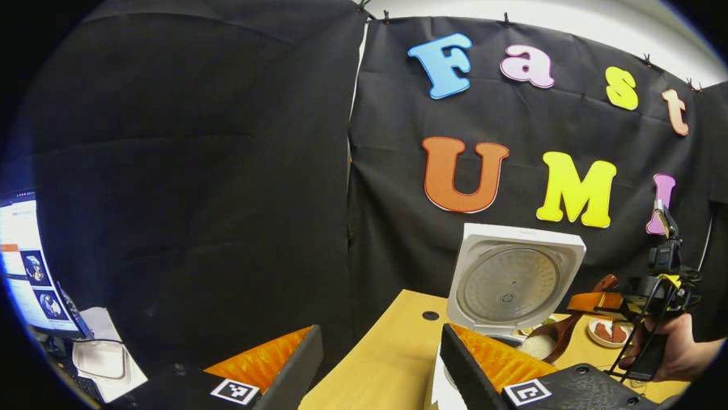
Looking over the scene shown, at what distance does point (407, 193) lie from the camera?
3.131ft

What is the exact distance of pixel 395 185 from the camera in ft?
3.17

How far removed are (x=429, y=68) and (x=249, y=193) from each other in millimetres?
845

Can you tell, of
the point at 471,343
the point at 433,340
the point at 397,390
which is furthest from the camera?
the point at 433,340

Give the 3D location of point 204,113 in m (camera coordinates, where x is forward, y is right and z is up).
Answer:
(0.521, -0.405, 0.261)

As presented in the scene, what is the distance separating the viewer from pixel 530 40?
69.4cm

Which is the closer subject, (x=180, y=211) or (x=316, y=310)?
(x=180, y=211)

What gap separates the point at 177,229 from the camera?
0.51 metres

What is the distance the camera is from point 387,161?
38.14 inches

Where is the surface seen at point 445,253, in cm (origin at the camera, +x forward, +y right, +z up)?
(91.3, 30.3, -20.3)

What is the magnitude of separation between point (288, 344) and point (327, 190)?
836 mm

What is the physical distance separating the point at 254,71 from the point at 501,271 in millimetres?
812

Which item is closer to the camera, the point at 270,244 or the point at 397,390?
the point at 397,390

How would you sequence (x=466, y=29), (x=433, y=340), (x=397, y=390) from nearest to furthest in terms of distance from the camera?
(x=397, y=390) < (x=433, y=340) < (x=466, y=29)

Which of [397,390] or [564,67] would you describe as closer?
[397,390]

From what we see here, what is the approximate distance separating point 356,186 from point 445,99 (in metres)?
0.53

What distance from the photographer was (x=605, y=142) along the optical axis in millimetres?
635

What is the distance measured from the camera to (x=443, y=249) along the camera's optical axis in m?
0.92

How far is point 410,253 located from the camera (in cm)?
96.1

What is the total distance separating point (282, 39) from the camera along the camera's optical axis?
2.061 feet

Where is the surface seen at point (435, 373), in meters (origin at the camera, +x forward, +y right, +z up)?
(0.311, 0.103, -0.298)

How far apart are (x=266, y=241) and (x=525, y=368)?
76.1 cm

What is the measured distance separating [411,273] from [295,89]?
2.825 feet
